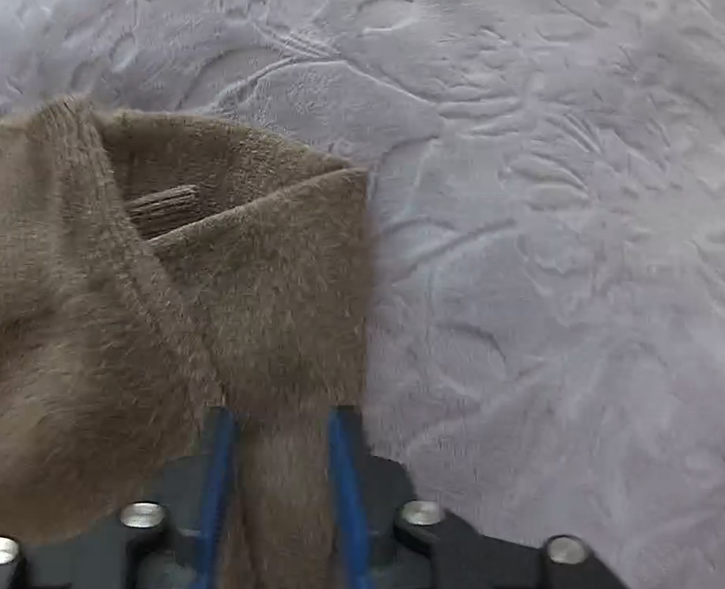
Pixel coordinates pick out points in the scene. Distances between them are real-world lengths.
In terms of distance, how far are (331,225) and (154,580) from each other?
107 millimetres

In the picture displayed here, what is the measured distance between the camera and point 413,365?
143 millimetres

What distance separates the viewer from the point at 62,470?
0.112 meters

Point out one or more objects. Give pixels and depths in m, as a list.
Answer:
- embossed bedspread (607, 154): 0.156 m

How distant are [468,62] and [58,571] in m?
0.188

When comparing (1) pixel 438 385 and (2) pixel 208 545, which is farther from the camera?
(1) pixel 438 385

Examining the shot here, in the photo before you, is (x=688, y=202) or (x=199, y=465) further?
(x=688, y=202)

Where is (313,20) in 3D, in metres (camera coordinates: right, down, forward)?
(-0.015, -0.105, 0.166)

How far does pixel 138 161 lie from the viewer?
146mm

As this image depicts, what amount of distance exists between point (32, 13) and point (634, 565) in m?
0.325

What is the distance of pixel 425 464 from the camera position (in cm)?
13.6

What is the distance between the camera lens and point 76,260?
0.416 ft

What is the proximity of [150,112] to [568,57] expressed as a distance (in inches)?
6.23

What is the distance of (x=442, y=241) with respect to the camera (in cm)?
15.2

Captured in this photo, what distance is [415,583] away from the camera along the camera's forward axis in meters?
0.069

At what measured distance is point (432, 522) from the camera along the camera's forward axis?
7.9cm

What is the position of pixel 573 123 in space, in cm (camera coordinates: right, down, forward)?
(7.8, -6.0, 15.8)

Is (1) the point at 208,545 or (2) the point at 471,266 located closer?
(1) the point at 208,545
